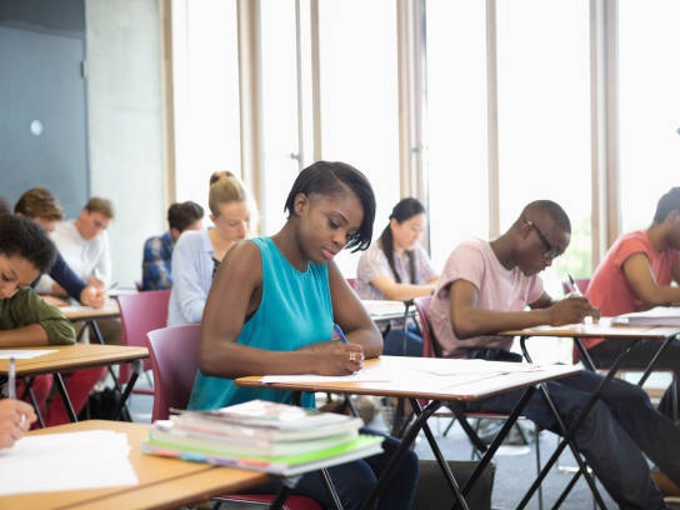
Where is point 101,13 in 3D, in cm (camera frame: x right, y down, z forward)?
(-213, -216, 749)

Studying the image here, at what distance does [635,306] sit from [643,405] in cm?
137

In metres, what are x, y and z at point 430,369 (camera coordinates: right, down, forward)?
(0.23, 0.29, 2.10)

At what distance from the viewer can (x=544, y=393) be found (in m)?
2.65

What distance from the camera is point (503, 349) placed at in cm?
319

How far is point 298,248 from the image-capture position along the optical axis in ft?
7.61

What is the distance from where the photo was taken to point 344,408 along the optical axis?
5086mm

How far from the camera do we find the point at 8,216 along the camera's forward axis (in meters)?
2.86

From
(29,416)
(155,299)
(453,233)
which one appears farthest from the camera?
(453,233)

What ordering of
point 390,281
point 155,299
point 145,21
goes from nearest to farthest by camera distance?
point 155,299 → point 390,281 → point 145,21

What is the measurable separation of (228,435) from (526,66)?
5.29m

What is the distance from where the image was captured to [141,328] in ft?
12.5

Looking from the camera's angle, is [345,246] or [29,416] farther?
[345,246]

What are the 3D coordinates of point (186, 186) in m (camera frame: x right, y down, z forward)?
(-1.49, -0.66, 8.13)

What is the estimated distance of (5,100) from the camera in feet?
21.7

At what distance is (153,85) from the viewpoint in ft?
26.3

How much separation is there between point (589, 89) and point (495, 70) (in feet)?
2.39

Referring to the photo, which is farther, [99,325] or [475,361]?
[99,325]

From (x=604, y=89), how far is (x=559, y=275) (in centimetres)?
130

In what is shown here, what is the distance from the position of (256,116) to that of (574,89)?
3.03m

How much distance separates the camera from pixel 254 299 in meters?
2.22

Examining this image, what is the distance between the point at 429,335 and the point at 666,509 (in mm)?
1057

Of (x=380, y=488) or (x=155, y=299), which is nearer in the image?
(x=380, y=488)
